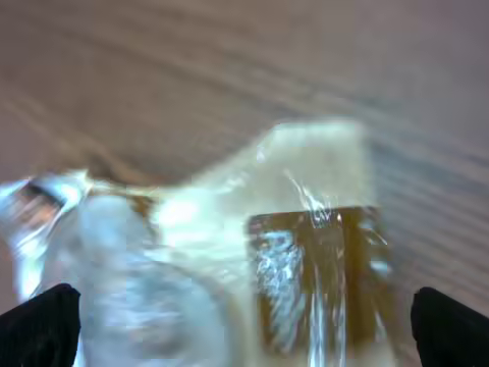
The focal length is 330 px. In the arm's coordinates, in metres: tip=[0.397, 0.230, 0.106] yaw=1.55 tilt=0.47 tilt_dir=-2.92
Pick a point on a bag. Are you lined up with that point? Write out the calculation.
Bag: pixel (237, 256)
Spot straight below the gripper: (276, 243)
Error right in the picture ≈ -0.025 m
Error up in the picture ≈ -0.010 m
Picture right, in the arm's axes = (cos(yaw), sin(yaw)) = (cos(1.55), sin(1.55)) = (0.021, 1.000)
Picture up, in the arm's axes = (-sin(yaw), cos(yaw)) = (-1.000, 0.021)
Move = error right · picture right + error up · picture up = -0.025 · (0.021, 1.000) + (-0.010) · (-1.000, 0.021) = (0.009, -0.025) m
Goal = tip + move = (0.397, 0.230) + (0.009, -0.025) = (0.406, 0.205) m
Distance to move = √(0.009² + (-0.025)²) = 0.027 m
Lined up (within 0.02 m)? 0.027 ≥ 0.02, so no
